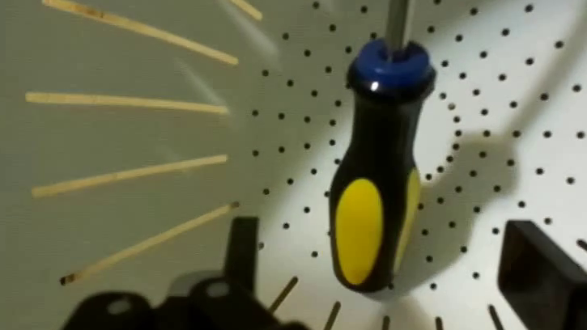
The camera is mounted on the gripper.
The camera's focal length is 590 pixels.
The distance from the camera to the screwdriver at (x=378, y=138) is 17.5 centimetres.
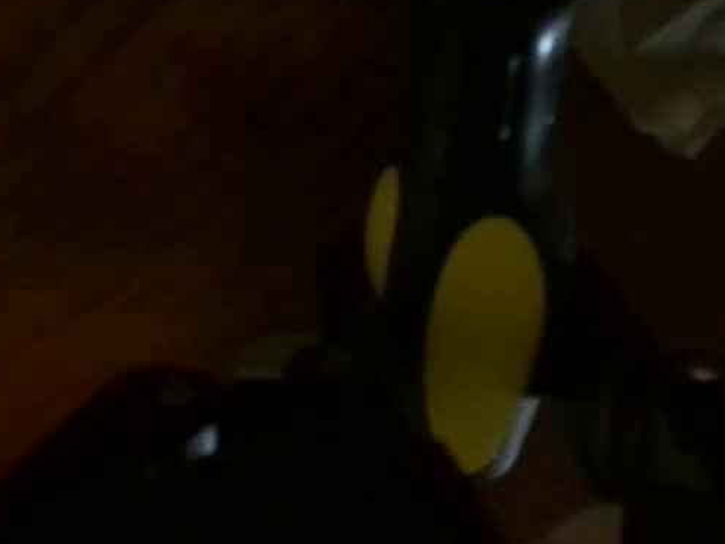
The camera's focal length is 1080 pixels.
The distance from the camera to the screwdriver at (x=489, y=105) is 13.5 centimetres.
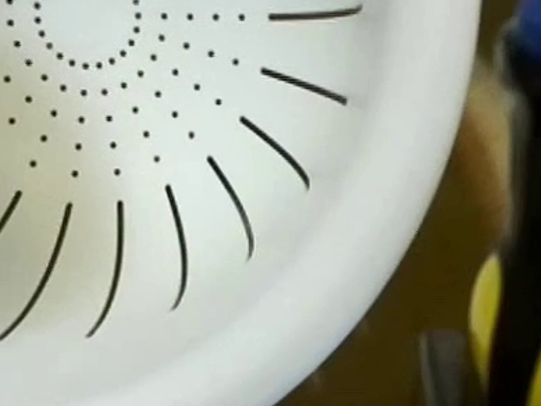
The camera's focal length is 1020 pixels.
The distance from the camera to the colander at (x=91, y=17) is 39.8 centimetres.
